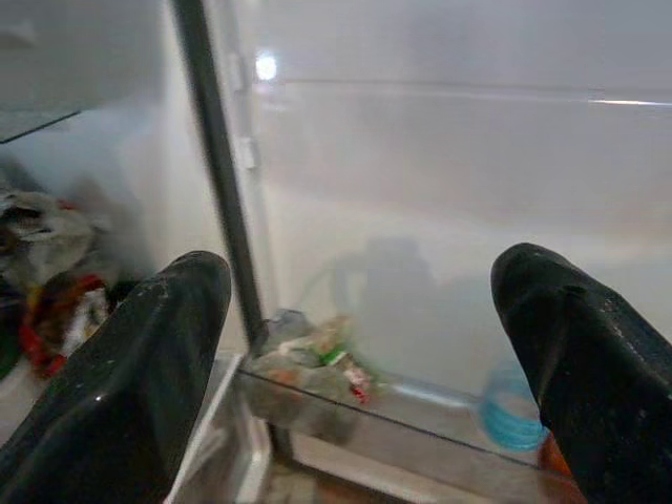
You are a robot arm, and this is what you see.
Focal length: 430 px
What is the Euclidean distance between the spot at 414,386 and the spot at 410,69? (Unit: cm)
around 38.7 centimetres
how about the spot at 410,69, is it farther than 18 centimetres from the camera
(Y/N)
Y
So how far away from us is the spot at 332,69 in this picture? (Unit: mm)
around 400 millimetres
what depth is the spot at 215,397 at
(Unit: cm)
around 60.6 centimetres
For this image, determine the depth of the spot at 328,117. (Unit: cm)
around 42.5 centimetres
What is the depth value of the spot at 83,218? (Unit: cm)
around 51.3 centimetres
